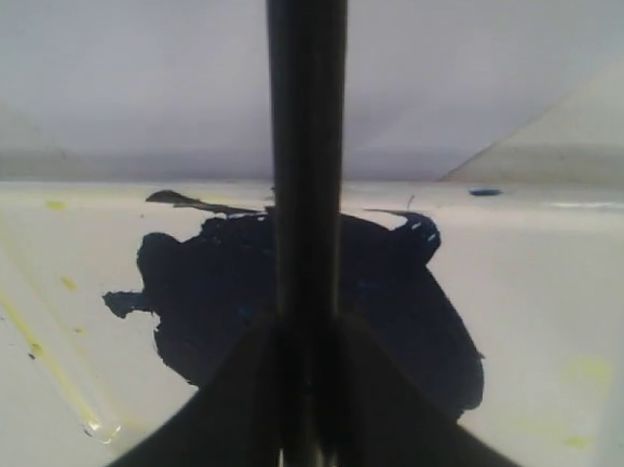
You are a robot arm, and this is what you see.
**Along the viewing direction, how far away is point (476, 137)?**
13 centimeters

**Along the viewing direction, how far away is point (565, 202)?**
13 centimeters

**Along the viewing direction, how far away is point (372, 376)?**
9 centimeters

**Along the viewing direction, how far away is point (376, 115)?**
13 centimeters

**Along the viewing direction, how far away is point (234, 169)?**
16 centimeters

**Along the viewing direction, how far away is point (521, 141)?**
13 centimeters

